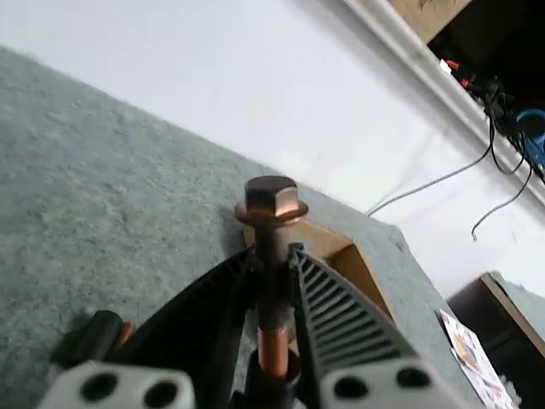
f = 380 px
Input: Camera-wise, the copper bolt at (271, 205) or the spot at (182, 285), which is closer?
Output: copper bolt at (271, 205)
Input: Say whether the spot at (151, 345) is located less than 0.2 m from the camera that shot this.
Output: Yes
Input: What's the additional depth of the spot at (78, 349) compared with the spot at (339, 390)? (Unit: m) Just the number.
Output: 0.130
